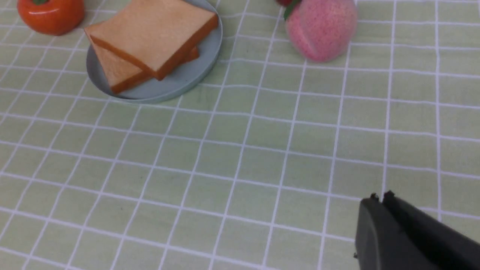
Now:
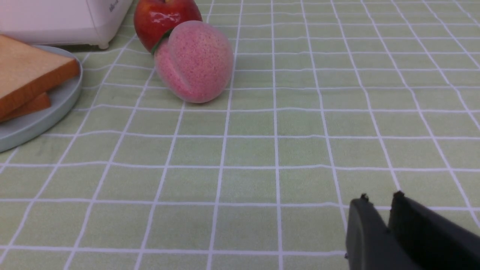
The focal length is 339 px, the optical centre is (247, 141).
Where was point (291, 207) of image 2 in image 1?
[395, 168]
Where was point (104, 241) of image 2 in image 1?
[254, 177]
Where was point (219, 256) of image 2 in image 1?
[335, 198]
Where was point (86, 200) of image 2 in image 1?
[238, 144]
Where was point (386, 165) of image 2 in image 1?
out of view
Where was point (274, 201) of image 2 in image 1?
[381, 162]
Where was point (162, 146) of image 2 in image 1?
[289, 102]
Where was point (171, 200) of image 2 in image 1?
[299, 150]
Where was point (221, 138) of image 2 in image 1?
[338, 97]
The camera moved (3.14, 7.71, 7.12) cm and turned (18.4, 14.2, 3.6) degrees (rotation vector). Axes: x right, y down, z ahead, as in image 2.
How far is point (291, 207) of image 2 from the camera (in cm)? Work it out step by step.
Match in image 1: (395, 168)
Lens distortion: small
Corrected for the turn = (395, 168) rotated by (-18.4, -14.2, -3.6) degrees = (314, 271)
Shift in y = 271 - 207 = 64 px
Pixels from centre = 271 - 141 = 130 px
Depth = (focal length * move down - pixels from centre * move ahead) / shift = (339 * 7.71 - 130 * 7.12) / 64 = (2613.69 - 925.6) / 64 = 1688.09 / 64 = 26.4 cm
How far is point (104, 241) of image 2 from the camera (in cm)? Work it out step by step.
Match in image 1: (254, 177)
Lens distortion: small
Corrected for the turn = (254, 177) rotated by (-18.4, -14.2, -3.6) degrees = (171, 301)
Shift in x = 171 - 104 = 67 px
Pixels from centre = 171 - 247 = -76 px
Depth = (focal length * move right - pixels from centre * move ahead) / shift = (339 * 3.14 - (-76) * 7.12) / 67 = (1064.46 - (-541.12)) / 67 = 1605.58 / 67 = 24.0 cm
